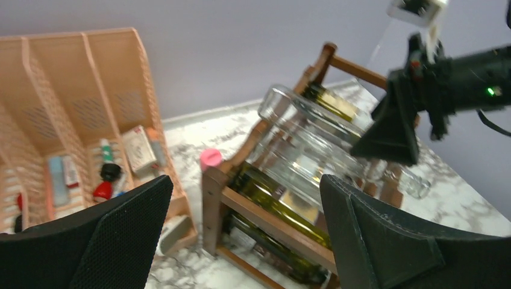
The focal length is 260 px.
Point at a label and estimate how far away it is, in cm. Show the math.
Position in the image: (240, 238)
Edges: (230, 232), (253, 247)
Size in the image = √((253 − 230)² + (247 − 232)²) = 27 px
Physical size ≈ 4.9 cm
Distance from the camera = focal length × physical size / size in the image = 260 × 4.9 / 27 = 47.2 cm
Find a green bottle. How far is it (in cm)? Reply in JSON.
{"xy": [307, 273], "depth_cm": 44.7}
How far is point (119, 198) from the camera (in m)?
0.10
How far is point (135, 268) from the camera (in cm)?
10.4
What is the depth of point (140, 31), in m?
0.51
